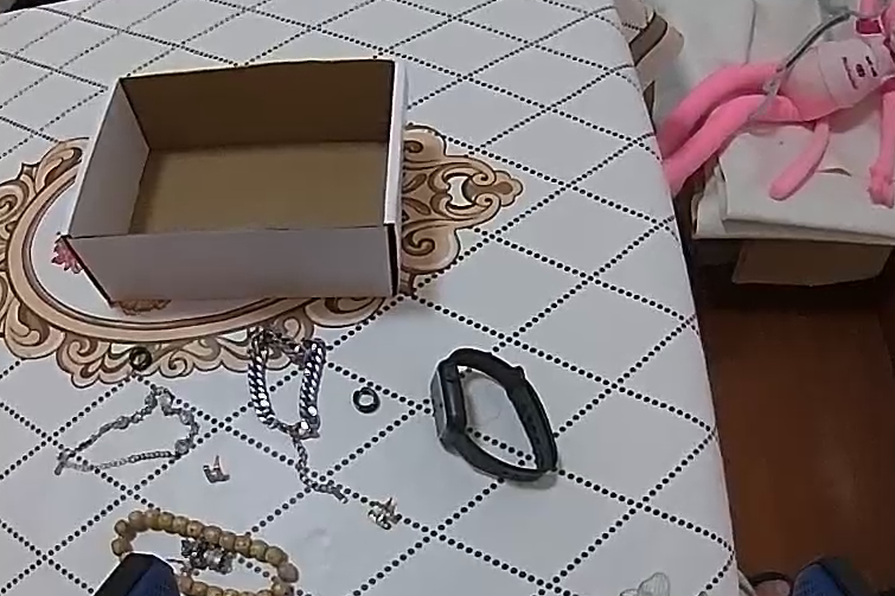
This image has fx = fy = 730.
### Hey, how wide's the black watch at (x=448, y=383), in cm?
5.5 cm.

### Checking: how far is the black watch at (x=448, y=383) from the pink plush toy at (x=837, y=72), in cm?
71.3 cm.

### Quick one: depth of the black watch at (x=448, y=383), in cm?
36.2 cm.

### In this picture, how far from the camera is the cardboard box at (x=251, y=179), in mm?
436 mm.

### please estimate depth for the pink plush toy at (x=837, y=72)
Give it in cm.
78.1 cm.

